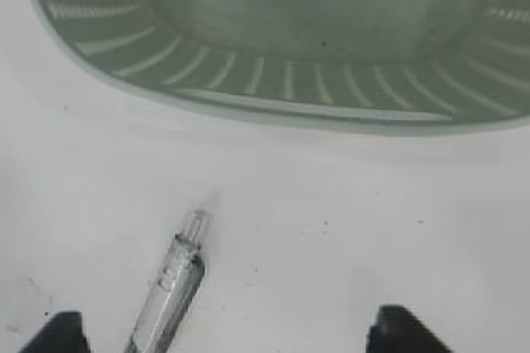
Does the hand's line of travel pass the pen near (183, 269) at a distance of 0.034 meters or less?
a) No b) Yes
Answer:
a
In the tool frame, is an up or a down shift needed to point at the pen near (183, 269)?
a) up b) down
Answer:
b
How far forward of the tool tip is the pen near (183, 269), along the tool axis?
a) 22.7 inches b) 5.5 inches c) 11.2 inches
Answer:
b
